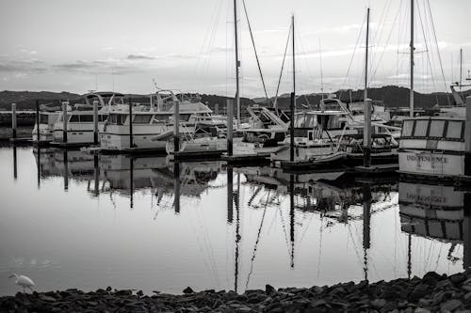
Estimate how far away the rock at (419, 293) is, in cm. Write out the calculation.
Opposite edges: (411, 299), (427, 285)
Real size ≈ 29.6 cm
Apparent size = √((427 − 411)² + (299 − 285)²) = 21 px
Focal length ≈ 610 px
Distance = focal length × real size ÷ apparent size = 610 × 29.6 ÷ 21 = 859.8 cm
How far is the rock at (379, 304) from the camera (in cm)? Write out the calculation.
Opposite edges: (370, 303), (386, 303)
Real size ≈ 19.8 cm
Apparent size = 386 − 370 = 16 px
Distance = focal length × real size ÷ apparent size = 610 × 19.8 ÷ 16 = 754.9 cm
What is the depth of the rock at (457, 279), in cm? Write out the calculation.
Opposite edges: (449, 280), (466, 275)
Real size ≈ 26.4 cm
Apparent size = √((466 − 449)² + (280 − 275)²) = 18 px
Distance = focal length × real size ÷ apparent size = 610 × 26.4 ÷ 18 = 894.7 cm
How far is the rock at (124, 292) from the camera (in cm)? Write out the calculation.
Opposite edges: (114, 292), (132, 292)
Real size ≈ 27.3 cm
Apparent size = 132 − 114 = 18 px
Distance = focal length × real size ÷ apparent size = 610 × 27.3 ÷ 18 = 925.2 cm
